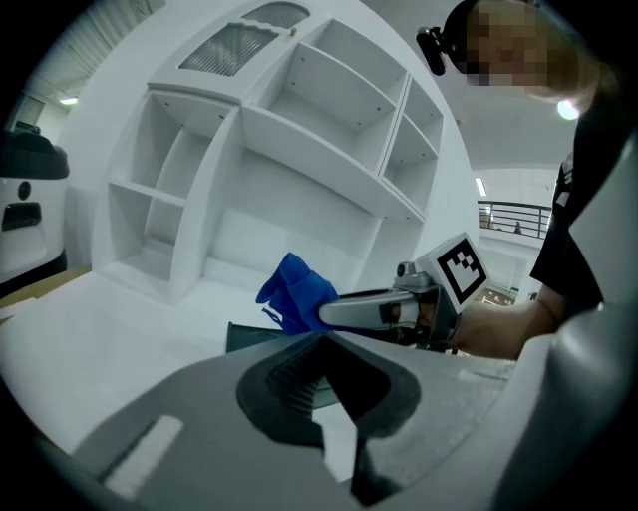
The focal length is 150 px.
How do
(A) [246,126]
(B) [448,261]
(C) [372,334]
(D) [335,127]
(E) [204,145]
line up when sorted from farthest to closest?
(D) [335,127] > (E) [204,145] > (A) [246,126] > (C) [372,334] > (B) [448,261]

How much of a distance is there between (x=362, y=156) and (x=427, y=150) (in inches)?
12.34

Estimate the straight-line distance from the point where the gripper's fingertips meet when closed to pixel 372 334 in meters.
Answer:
0.070

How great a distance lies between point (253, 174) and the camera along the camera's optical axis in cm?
49.9

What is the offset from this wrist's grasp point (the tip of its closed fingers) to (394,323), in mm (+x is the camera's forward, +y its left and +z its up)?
(25, -65, -14)

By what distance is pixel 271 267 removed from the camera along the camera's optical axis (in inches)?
23.78

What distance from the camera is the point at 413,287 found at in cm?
14.8

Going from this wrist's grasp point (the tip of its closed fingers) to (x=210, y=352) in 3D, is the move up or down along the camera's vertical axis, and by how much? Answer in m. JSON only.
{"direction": "down", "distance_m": 0.134}

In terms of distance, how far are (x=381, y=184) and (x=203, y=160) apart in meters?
0.458

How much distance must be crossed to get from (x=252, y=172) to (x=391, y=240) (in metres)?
0.647

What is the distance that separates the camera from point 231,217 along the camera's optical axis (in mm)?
509

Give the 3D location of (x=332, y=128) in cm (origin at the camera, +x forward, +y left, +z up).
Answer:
(53.5, -4.9, 55.7)

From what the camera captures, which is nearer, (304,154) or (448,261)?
(448,261)

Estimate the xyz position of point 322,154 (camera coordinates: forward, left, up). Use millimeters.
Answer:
(367, -4, 282)

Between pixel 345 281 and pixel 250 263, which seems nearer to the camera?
pixel 250 263

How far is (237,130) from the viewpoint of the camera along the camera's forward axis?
11.68 inches

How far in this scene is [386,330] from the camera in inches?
5.73

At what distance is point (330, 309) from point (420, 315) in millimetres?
94

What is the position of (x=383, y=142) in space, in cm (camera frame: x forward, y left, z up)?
(39.2, -19.9, 36.6)

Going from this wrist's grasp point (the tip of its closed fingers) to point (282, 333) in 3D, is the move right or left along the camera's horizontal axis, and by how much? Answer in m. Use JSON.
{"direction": "left", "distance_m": 0.086}

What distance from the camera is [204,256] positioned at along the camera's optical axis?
456 millimetres

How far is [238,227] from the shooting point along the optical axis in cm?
52.6

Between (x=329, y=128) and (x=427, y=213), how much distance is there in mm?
542

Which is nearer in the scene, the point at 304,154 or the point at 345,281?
the point at 304,154

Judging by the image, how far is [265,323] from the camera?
1.304ft

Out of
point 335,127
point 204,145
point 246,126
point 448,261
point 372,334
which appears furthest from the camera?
point 335,127

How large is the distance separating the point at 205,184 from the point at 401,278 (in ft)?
1.439
